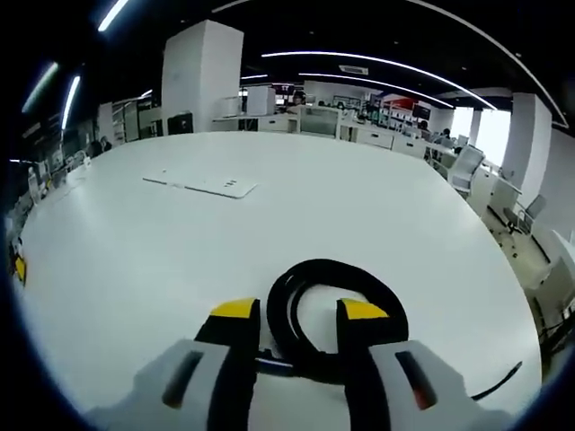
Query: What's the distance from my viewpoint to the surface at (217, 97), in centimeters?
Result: 242.0cm
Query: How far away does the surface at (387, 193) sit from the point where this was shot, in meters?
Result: 0.307m
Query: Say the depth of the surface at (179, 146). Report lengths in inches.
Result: 23.6in
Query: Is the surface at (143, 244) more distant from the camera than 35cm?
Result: No
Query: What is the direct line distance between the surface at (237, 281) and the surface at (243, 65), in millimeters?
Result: 6737mm
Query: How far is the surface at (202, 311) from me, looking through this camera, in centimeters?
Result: 11.3cm
